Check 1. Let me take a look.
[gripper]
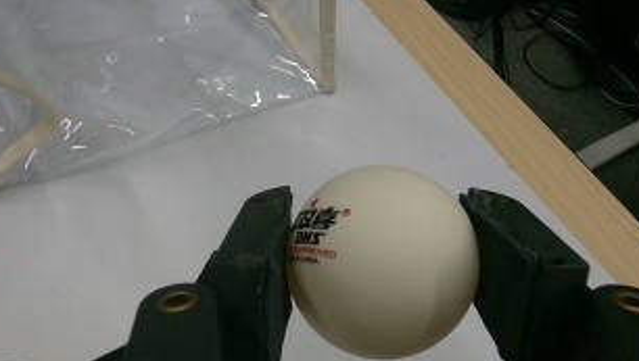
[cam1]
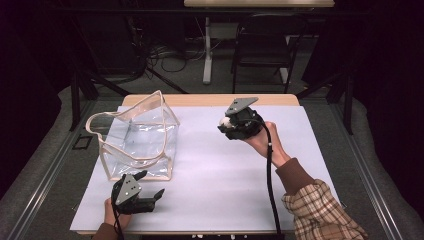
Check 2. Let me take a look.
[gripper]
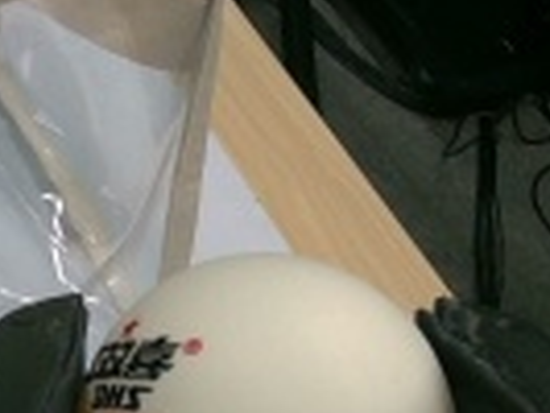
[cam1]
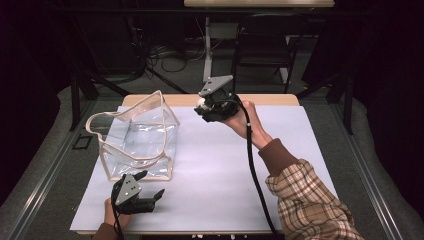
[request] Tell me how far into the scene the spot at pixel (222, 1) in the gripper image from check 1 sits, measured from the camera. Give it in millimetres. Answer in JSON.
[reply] {"answer_mm": 406}
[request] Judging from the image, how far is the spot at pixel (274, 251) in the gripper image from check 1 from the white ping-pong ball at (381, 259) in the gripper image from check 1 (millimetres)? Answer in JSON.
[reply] {"answer_mm": 18}
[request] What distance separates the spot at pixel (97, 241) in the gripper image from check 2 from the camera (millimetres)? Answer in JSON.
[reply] {"answer_mm": 405}
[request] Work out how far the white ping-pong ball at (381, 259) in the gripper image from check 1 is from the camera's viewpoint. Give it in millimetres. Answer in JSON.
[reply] {"answer_mm": 77}
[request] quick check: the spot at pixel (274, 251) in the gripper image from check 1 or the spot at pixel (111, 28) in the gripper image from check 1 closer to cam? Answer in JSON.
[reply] {"answer": "spot at pixel (274, 251) in the gripper image from check 1"}
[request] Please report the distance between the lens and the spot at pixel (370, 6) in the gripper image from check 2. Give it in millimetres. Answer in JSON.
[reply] {"answer_mm": 1675}
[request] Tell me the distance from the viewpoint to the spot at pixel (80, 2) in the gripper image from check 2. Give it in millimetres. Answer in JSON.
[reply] {"answer_mm": 287}
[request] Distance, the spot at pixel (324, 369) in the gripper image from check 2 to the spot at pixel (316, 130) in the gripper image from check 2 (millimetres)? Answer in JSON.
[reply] {"answer_mm": 478}
